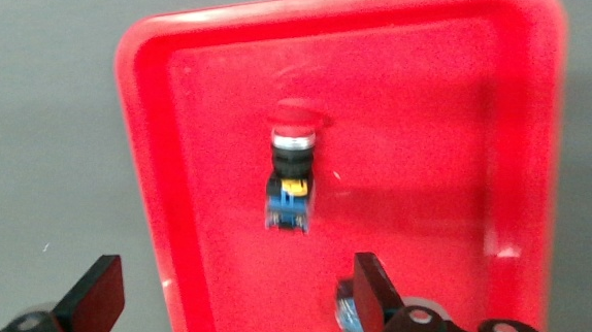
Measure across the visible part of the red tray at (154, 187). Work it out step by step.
Real size ~ 27.1 cm
Edges: (144, 206), (556, 152)
Size in the image = sqrt((556 - 144)**2 + (206 - 152)**2) = 416 px
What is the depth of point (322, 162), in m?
0.28
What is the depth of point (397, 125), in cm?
26.5
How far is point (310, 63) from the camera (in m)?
0.27
